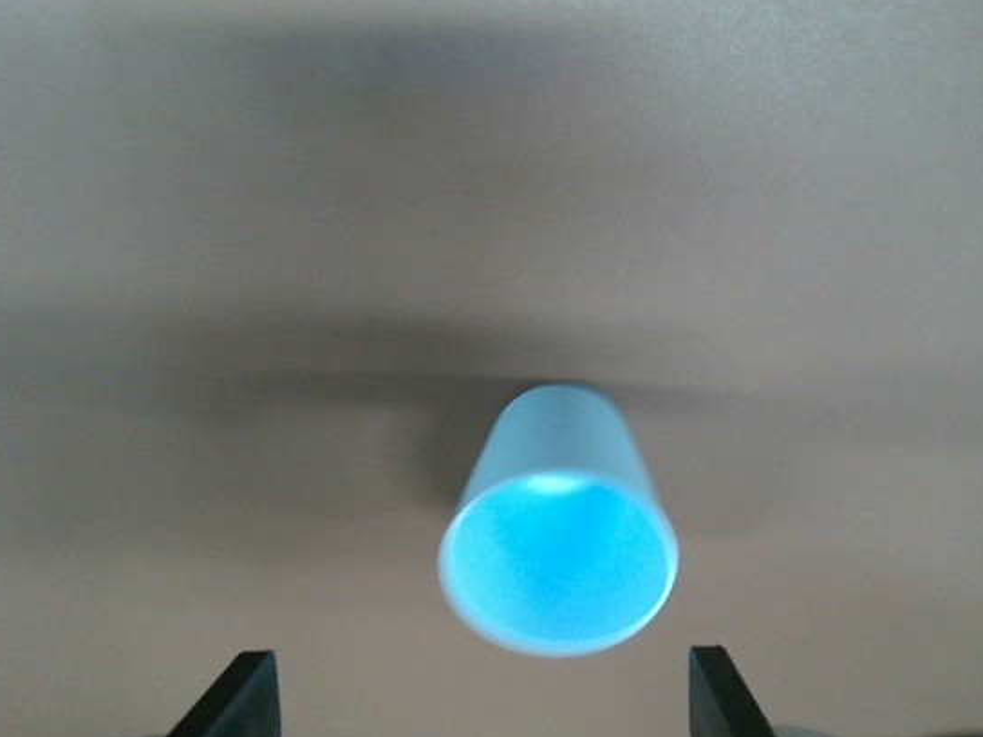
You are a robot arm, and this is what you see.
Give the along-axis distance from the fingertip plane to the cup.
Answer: About 12.9 cm.
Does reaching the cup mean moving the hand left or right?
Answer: The answer is right.
